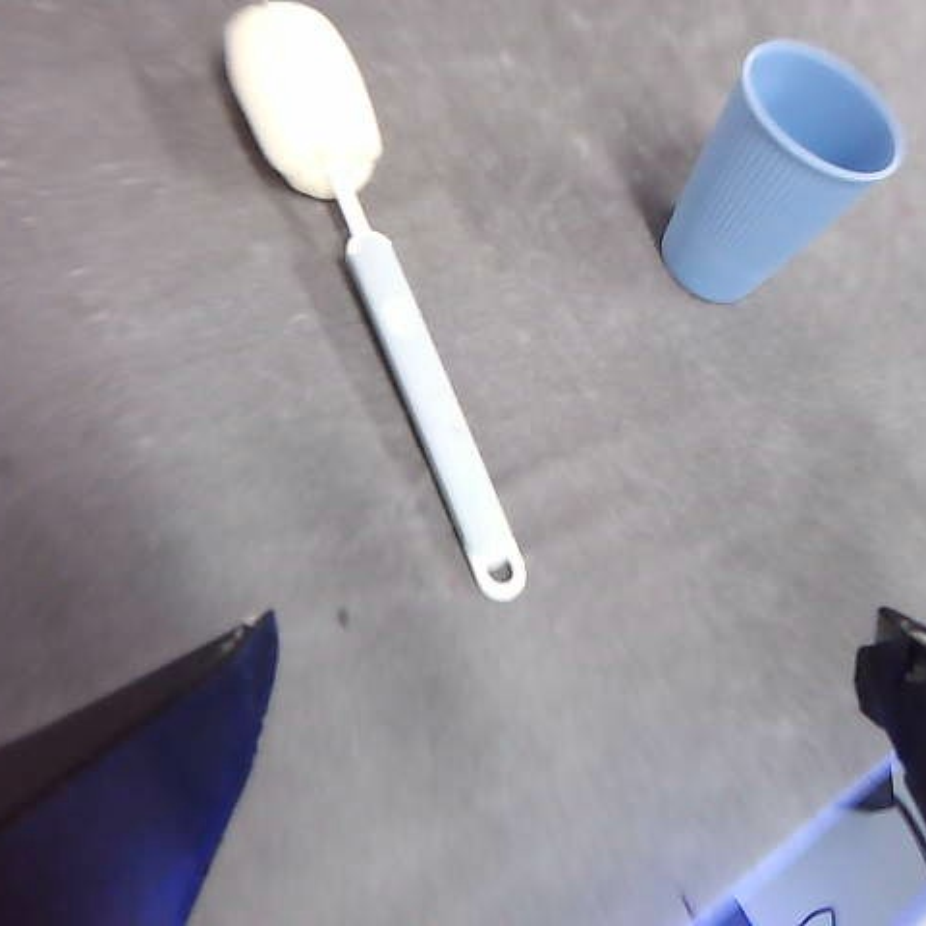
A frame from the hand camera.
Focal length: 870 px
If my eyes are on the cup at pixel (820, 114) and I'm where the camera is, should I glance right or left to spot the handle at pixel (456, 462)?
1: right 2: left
2: left
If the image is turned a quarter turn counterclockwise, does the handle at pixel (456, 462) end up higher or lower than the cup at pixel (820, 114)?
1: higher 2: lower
2: lower
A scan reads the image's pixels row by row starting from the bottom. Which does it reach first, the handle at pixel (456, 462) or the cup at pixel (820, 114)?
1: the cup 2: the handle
2: the handle
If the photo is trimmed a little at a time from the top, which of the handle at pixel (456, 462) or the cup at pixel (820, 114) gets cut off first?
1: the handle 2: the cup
2: the cup
